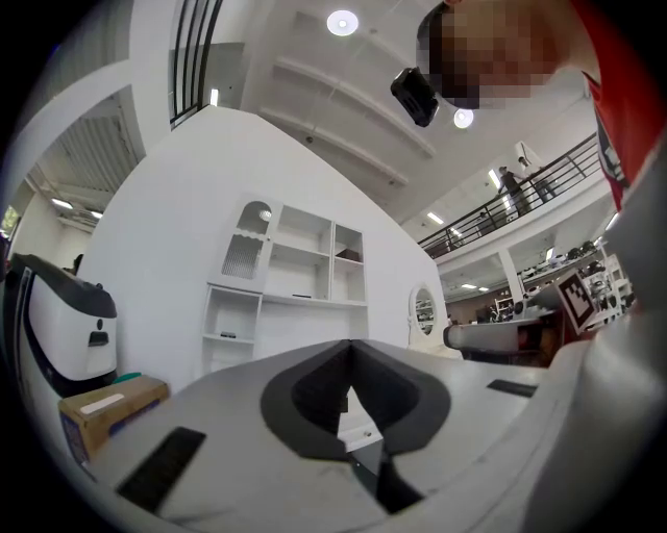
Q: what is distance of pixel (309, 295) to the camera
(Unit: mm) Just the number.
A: 1095
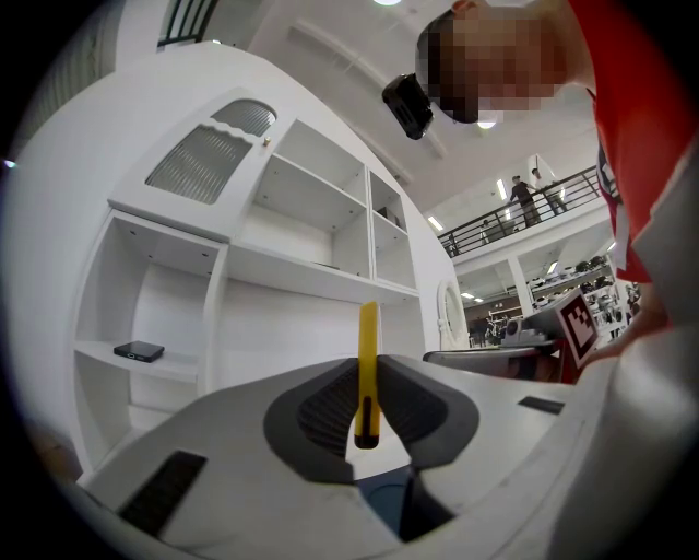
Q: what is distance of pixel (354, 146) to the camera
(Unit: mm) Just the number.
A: 1215
